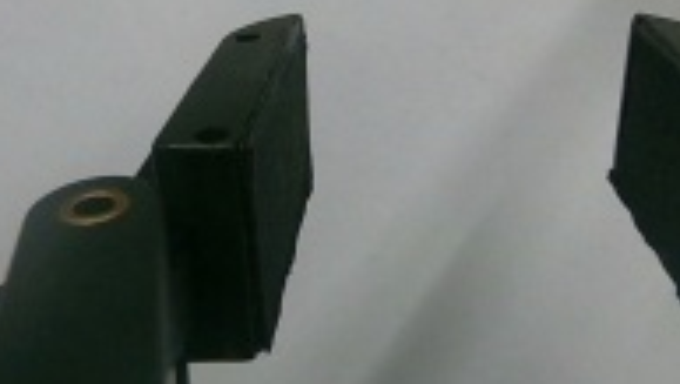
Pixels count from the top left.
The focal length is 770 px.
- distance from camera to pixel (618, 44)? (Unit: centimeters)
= 18.0
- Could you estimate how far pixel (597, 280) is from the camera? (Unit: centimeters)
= 15.1
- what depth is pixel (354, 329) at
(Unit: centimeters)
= 14.8
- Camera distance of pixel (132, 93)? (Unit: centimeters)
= 17.3
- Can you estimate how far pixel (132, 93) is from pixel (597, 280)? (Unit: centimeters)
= 10.7
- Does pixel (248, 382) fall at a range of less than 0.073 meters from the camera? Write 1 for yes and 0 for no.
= 0
